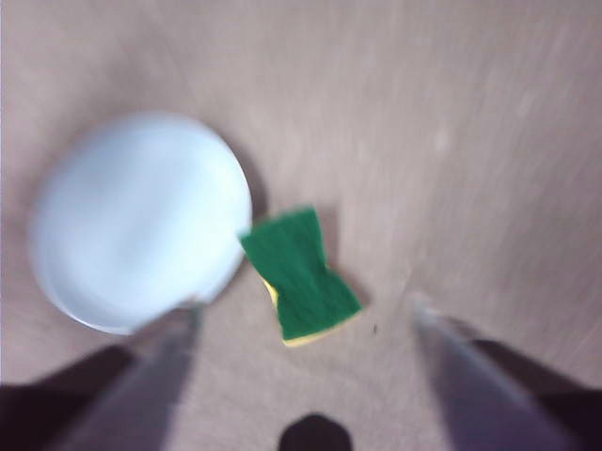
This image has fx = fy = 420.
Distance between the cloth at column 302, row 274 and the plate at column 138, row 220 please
About 17.3 centimeters
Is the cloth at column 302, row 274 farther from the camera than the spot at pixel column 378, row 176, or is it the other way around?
The spot at pixel column 378, row 176
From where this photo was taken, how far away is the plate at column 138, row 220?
About 39.7 centimeters
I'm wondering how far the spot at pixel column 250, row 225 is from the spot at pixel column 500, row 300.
About 22.3 centimeters
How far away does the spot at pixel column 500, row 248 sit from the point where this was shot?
About 36.1 centimeters
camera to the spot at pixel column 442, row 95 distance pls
About 41.5 centimeters
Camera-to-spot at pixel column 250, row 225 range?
About 39.0 centimeters
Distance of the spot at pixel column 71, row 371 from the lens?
About 8.4 centimeters
